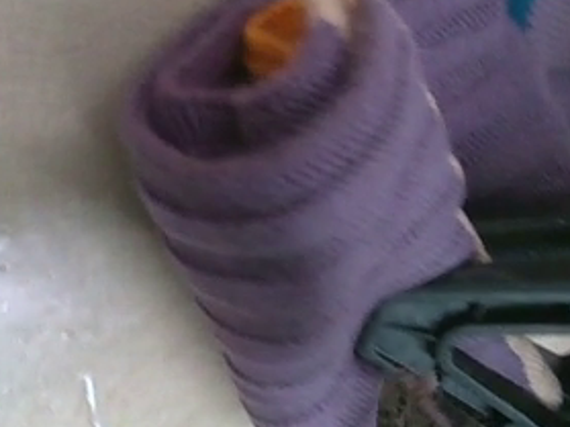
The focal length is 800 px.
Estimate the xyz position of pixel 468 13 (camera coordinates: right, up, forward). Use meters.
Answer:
(0.030, 0.033, 0.133)

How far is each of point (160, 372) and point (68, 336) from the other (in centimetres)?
2.2

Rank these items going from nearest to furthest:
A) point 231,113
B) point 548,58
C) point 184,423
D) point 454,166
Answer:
point 231,113
point 454,166
point 184,423
point 548,58

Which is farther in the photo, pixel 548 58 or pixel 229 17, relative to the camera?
pixel 548 58

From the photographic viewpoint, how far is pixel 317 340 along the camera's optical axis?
0.122m

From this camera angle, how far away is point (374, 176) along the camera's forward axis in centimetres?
10.6

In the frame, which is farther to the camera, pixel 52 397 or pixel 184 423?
pixel 184 423

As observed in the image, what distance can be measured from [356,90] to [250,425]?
82mm

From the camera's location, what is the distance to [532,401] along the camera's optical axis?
0.146 metres

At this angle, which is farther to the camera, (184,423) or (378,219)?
(184,423)

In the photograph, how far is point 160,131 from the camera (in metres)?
0.105

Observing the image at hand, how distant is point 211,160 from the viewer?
0.101m

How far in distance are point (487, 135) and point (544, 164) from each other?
18mm

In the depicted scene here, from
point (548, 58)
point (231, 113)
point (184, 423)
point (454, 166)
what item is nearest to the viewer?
point (231, 113)

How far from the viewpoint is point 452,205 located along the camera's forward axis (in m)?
0.126

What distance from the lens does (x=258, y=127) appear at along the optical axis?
101mm

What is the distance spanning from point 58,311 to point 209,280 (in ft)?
0.076

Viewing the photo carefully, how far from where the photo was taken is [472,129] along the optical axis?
0.479 ft

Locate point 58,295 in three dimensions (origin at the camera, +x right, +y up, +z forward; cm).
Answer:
(-3.3, -1.2, 11.4)

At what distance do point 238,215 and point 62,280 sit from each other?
30 millimetres

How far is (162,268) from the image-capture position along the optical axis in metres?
0.128

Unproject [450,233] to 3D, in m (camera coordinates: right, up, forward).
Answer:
(0.025, -0.003, 0.128)

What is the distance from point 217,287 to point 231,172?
0.021 meters
